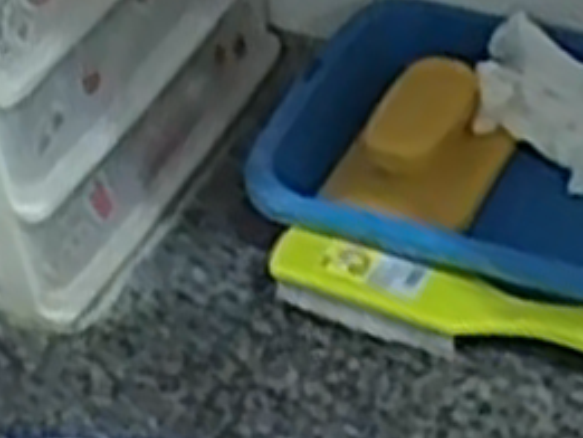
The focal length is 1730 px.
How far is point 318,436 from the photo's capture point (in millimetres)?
779

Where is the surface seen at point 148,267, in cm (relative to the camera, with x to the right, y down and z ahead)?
(-7.1, 2.4, 87.6)

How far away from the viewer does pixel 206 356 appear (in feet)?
2.704

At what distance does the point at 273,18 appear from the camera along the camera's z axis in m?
1.004

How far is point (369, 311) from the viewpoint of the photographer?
0.814 metres

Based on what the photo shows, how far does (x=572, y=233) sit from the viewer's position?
83.7 cm

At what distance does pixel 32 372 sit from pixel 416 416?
0.187m

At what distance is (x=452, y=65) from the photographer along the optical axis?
2.904 ft

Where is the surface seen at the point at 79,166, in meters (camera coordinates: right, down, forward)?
(-0.100, -0.025, 0.827)

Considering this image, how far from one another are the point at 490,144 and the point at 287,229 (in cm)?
12.7

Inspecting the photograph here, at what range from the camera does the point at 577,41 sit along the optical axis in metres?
0.892

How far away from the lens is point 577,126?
2.925 feet

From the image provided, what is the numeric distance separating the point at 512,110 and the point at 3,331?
281 millimetres

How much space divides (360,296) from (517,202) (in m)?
0.117

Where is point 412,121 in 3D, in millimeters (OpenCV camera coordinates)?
(61, -49, 870)

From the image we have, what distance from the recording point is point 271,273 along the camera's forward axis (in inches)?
32.54

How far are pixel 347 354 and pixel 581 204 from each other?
0.154 meters

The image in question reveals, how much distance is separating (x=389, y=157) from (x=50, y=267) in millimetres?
173
